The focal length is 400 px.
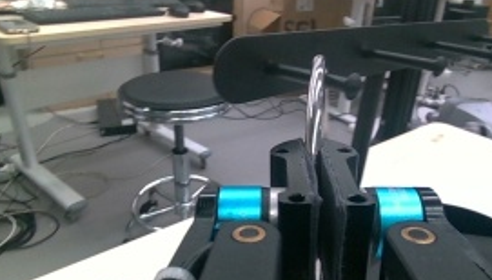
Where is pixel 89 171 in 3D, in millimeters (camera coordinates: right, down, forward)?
(-646, 135, 1685)

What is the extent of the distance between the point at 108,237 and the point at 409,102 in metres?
1.095

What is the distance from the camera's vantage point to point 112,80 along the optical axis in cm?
170.7

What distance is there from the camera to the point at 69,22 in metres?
1.250

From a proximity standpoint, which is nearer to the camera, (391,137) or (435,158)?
(435,158)

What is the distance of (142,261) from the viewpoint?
1.104ft

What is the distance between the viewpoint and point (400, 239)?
0.069 m

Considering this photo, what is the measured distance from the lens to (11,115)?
1472mm

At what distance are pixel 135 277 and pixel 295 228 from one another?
26.8 centimetres

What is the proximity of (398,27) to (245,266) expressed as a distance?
0.187 meters

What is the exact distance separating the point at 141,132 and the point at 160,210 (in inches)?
32.20

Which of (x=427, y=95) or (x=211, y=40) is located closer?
(x=427, y=95)

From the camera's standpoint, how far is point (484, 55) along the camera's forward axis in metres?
0.211

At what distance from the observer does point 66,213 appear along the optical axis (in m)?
1.367

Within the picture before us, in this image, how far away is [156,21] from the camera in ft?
4.459

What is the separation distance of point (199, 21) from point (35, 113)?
127.1 centimetres

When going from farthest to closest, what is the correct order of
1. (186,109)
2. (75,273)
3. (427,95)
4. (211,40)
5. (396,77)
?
(211,40), (427,95), (396,77), (186,109), (75,273)

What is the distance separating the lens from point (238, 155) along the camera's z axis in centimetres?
185.5

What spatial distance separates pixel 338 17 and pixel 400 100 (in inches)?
52.91

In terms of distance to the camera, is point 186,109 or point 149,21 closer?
point 186,109

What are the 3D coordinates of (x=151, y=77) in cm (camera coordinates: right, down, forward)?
(-26.9, -17.8, 117.5)

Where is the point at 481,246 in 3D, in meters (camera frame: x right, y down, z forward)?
(0.190, 0.085, 0.297)

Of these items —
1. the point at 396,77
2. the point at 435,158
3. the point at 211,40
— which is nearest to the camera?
the point at 435,158
